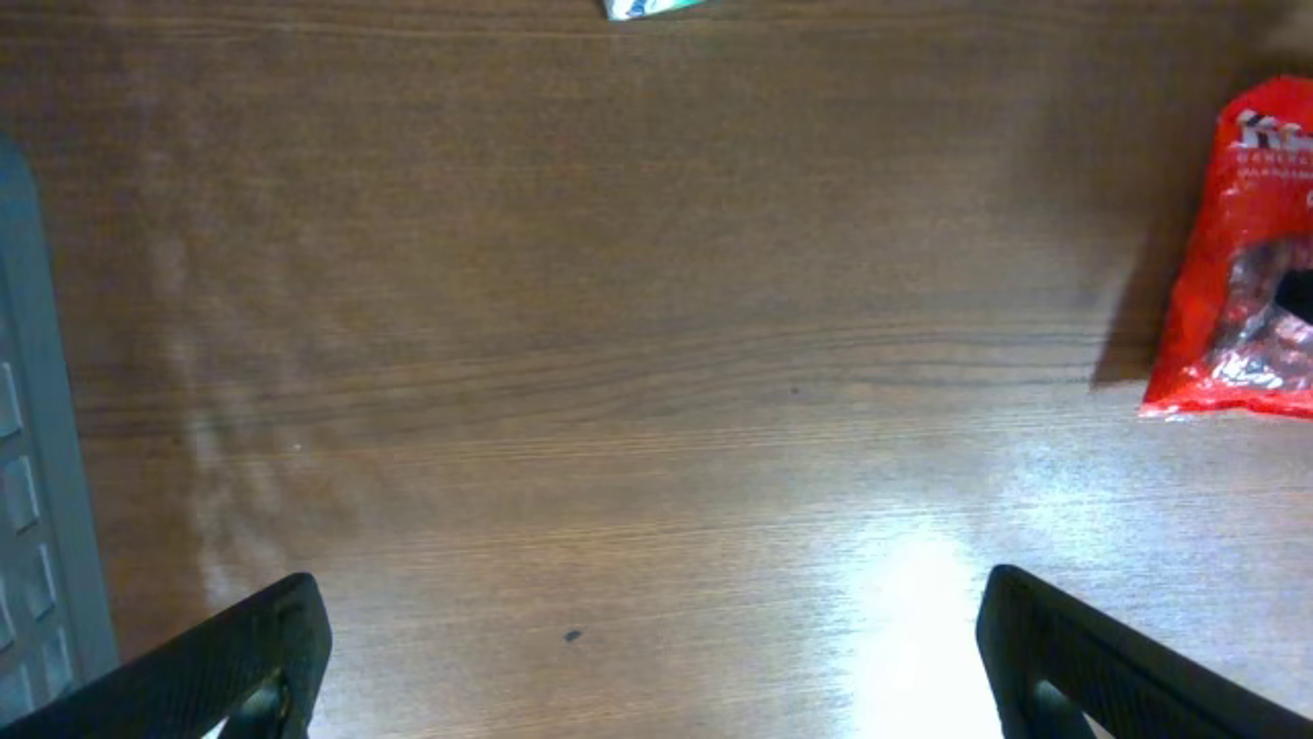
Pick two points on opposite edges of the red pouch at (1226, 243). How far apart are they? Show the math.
True span ~ 14.3 cm
Endpoints: (1226, 109), (1226, 407)
Apparent span = 407 - 109 = 298 px
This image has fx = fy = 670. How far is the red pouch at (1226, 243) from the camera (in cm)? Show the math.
Distance = focal length * true span / apparent span = 670 * 14.3 / 298 = 32.2 cm
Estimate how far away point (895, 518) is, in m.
0.351
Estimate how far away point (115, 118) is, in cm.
27.1
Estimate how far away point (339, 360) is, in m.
0.302
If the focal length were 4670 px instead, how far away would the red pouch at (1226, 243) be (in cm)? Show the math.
Distance = focal length * true span / apparent span = 4670 * 14.3 / 298 = 224.1 cm
